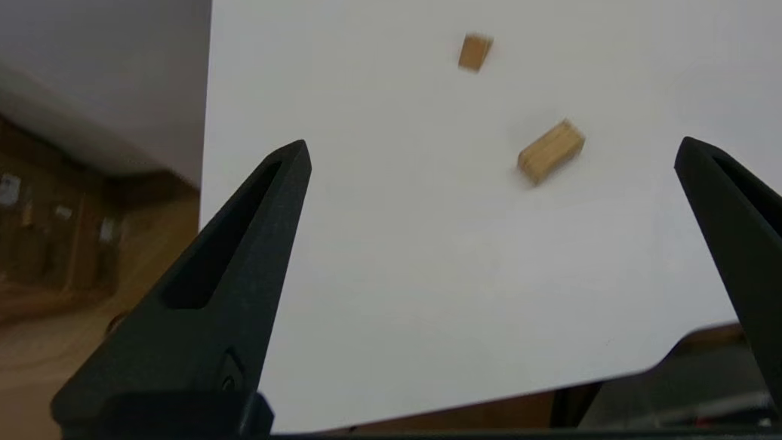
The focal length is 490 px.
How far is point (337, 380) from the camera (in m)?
0.423
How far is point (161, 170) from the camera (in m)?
1.349
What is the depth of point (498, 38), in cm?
55.5
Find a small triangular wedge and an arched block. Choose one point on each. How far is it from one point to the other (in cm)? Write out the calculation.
Small triangular wedge: at (475, 52), depth ≈ 53.8 cm
Arched block: at (551, 151), depth ≈ 46.4 cm
Difference across the image ≈ 13.3 cm
Depth difference = 53.8 - 46.4 = 7.4 cm
Total distance = √(difference across the image² + depth difference²) = √(13.3² + 7.4²) = 15.2 cm
